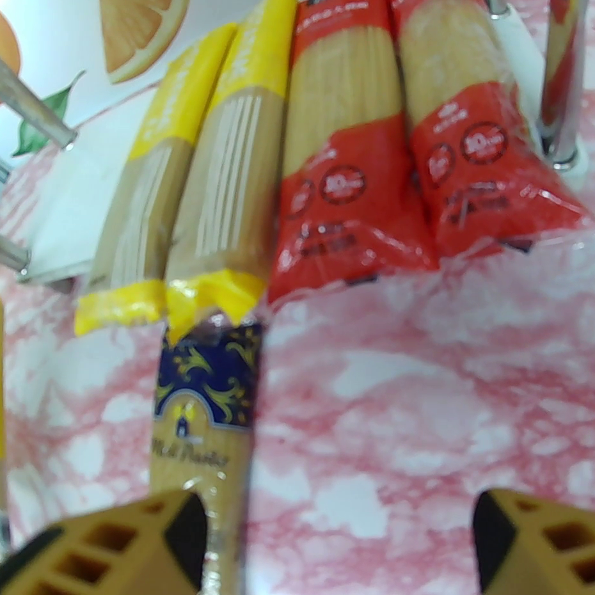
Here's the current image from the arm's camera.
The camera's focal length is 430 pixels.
In a mirrored, selfie-style preview of this shot, which way from the yellow spaghetti pack near (125, 292) is the red pack near (352, 212): right or left? left
Is the x-value of the red pack near (352, 212) larger than that of the yellow spaghetti pack near (125, 292) in the image? yes
